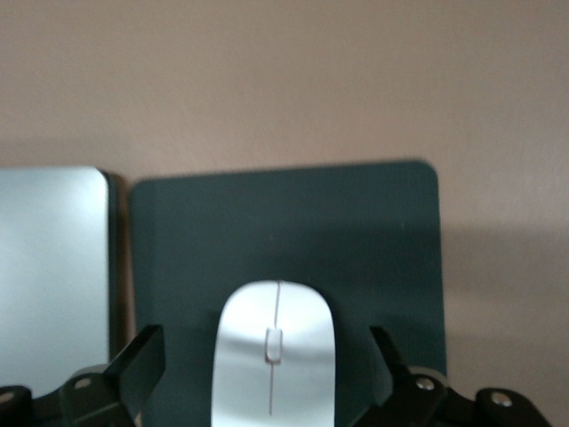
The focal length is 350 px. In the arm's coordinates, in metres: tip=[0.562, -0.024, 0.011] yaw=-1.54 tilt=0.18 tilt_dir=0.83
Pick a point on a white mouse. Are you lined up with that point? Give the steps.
White mouse: at (276, 357)
Spot straight below the gripper: (265, 347)
Error right in the picture ~ 0.006 m
Error up in the picture ~ -0.001 m
Picture right, in the arm's axes = (cos(yaw), sin(yaw)) = (cos(-1.54), sin(-1.54)) = (0.031, -1.000)
Picture up, in the arm's axes = (-sin(yaw), cos(yaw)) = (1.000, 0.031)
Move = error right * picture right + error up * picture up = 0.006 * (0.031, -1.000) + (-0.001) * (1.000, 0.031) = (-0.001, -0.006) m
Target = tip + move = (0.562, -0.024) + (-0.001, -0.006) = (0.561, -0.030) m
Distance to move = sqrt((-0.001)**2 + (-0.006)**2) = 0.006 m
Lined up (within 0.02 m)? 0.006 < 0.02, so yes
